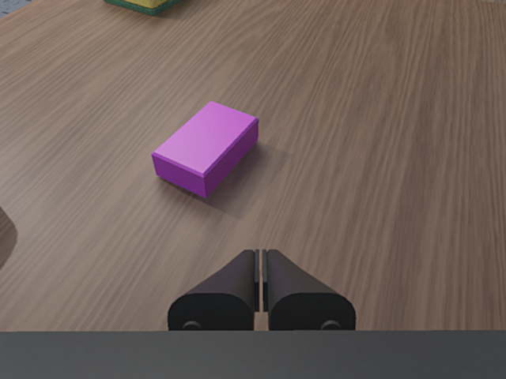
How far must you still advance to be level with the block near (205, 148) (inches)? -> 2.7 inches.
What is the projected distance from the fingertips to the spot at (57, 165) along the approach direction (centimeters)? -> 8.1 centimeters.
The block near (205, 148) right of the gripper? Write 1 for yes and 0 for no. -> 0
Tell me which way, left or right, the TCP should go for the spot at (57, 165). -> Left.
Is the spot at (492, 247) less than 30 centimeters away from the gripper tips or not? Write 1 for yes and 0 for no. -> 1
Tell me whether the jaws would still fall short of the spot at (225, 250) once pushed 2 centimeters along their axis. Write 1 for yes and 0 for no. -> 1
